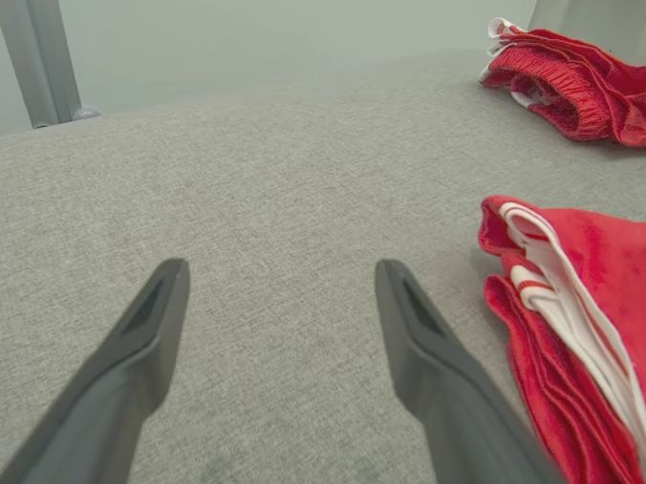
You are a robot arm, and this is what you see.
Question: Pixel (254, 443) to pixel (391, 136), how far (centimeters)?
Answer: Estimated: 23.9cm.

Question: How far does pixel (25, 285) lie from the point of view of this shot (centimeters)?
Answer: About 18.6cm.

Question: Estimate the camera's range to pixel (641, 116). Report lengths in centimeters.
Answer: Pixel (641, 116) sits about 34.3cm away.

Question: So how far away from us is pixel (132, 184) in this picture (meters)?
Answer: The depth is 0.254m.

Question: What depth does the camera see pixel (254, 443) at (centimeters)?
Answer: Approximately 15.1cm.

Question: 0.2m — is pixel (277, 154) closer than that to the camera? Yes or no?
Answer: no

